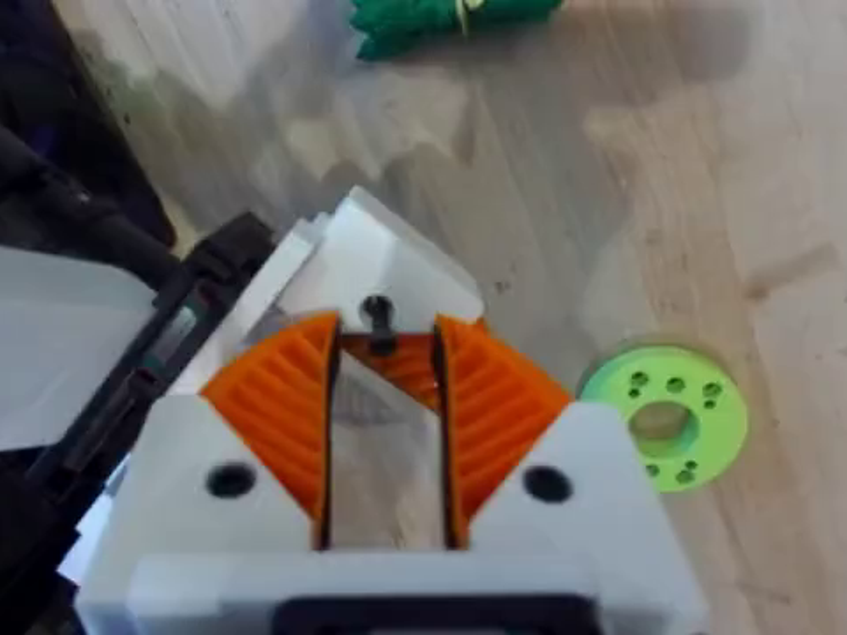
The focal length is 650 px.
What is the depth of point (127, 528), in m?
0.108
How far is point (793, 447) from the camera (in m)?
0.378
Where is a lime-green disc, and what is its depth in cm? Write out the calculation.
Location: (659, 378)
Opposite edges: (625, 351), (724, 469)
Size in pixels = √((724 - 625)² + (469 - 351)²) = 154 px
Physical size ≈ 9.1 cm
Depth = focal length · physical size / size in pixels = 650 · 9.1 / 154 = 38.4 cm
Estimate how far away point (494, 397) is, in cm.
14.3
